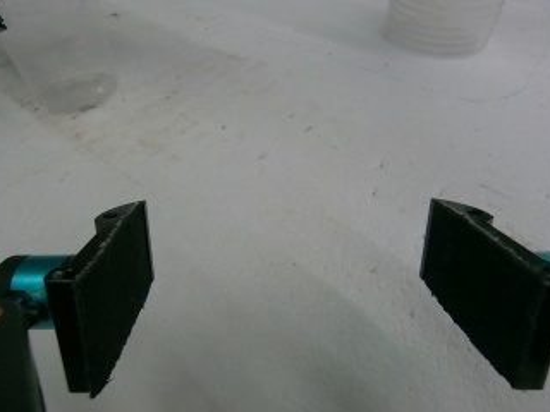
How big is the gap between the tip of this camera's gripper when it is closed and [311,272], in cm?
3.3

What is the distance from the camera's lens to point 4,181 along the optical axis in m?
0.166

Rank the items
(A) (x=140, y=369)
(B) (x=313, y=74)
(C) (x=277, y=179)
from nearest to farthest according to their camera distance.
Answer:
(A) (x=140, y=369) < (C) (x=277, y=179) < (B) (x=313, y=74)

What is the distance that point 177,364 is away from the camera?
0.114 meters

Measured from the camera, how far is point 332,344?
0.394ft

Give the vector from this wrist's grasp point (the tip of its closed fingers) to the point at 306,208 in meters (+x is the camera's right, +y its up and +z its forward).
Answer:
(0.013, 0.005, 0.046)

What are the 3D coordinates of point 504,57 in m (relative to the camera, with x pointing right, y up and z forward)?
(0.148, 0.096, 0.252)

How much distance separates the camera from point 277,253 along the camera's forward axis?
0.468 feet

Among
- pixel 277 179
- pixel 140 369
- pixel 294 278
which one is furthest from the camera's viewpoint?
pixel 277 179

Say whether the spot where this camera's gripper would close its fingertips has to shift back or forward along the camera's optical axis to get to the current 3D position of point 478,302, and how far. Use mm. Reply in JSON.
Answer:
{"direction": "back", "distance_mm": 30}

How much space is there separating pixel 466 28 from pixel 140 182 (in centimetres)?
21.7

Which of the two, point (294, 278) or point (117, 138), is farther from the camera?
point (117, 138)

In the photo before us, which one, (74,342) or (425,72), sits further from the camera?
(425,72)

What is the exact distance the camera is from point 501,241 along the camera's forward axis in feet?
0.255

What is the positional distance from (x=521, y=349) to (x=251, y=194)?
112mm

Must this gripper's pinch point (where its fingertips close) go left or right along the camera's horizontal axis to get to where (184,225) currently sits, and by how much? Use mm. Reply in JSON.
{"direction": "left", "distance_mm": 37}

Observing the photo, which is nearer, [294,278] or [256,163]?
[294,278]

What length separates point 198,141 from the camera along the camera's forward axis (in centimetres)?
18.8

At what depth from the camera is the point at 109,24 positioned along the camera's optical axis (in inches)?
11.37

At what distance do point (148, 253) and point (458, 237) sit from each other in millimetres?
75

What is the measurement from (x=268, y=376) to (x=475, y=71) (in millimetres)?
223

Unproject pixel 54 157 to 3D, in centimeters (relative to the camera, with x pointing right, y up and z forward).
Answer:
(-11.1, 2.5, 17.8)

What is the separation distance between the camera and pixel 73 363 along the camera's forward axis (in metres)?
0.063

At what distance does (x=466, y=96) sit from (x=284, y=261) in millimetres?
155

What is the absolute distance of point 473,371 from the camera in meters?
0.116

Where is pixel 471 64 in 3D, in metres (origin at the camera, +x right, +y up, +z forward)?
(0.124, 0.090, 0.245)

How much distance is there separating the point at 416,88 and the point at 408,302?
144mm
